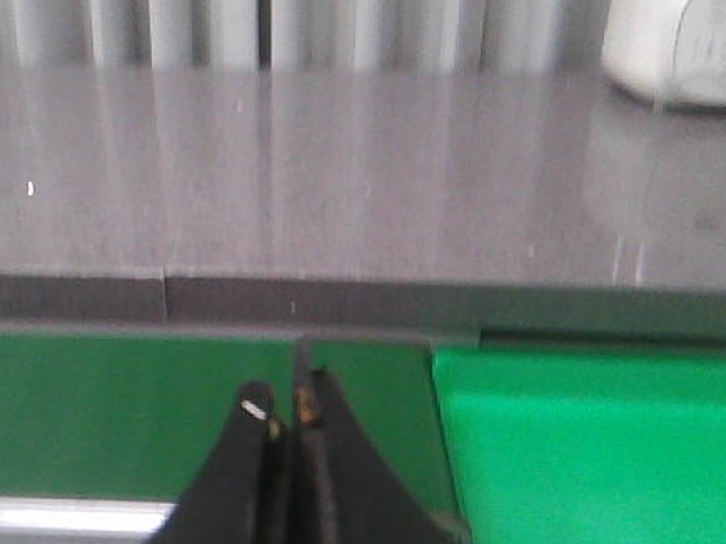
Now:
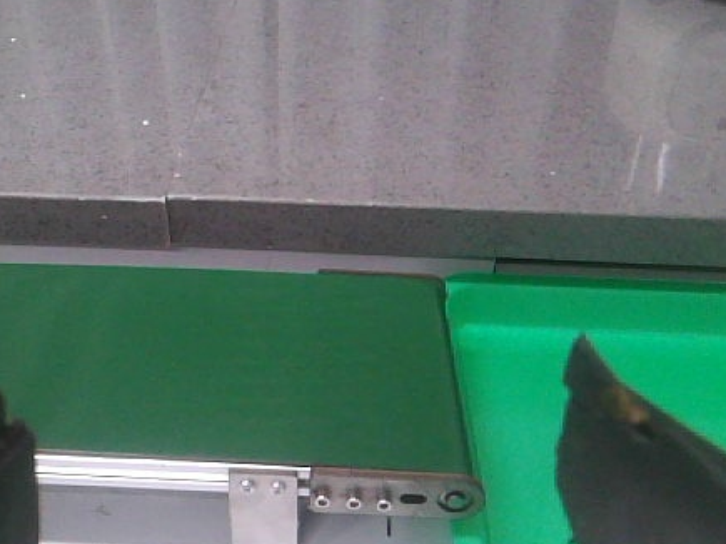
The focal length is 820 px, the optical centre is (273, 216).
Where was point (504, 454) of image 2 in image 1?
[496, 520]
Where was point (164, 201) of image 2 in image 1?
[162, 277]
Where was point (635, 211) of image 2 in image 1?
[610, 283]
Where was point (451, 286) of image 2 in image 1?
[439, 357]
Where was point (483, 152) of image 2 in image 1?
[465, 235]
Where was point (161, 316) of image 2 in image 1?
[157, 379]
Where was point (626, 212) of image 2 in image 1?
[602, 285]
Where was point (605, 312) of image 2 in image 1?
[589, 387]
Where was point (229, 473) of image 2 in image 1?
hidden
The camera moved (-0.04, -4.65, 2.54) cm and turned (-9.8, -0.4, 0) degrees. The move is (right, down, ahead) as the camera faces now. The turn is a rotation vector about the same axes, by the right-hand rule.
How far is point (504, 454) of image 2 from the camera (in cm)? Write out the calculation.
Same point in image 1: (496, 520)
Lens distortion: small
With the camera's turn undone = (496, 520) rotated by (9.8, 0.4, 0) degrees = (492, 369)
Shift in y = 369 - 454 = -85 px
Pixels from centre = 369 - 216 = 153 px
Depth = (focal length × move down - pixels from centre × move ahead) / shift = (820 × (-4.65) - 153 × 2.54) / (-85) = (-3813 - 388.62) / (-85) = -4201.62 / (-85) = 49.4 cm
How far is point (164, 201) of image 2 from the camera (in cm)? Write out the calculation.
Same point in image 1: (162, 277)
Lens distortion: small
With the camera's turn undone = (162, 277) rotated by (9.8, 0.4, 0) degrees = (168, 136)
Shift in y = 136 - 201 = -65 px
Pixels from centre = 136 - 216 = -80 px
Depth = (focal length × move down - pixels from centre × move ahead) / shift = (820 × (-4.65) - (-80) × 2.54) / (-65) = (-3813 - (-203.2)) / (-65) = -3609.8 / (-65) = 55.5 cm
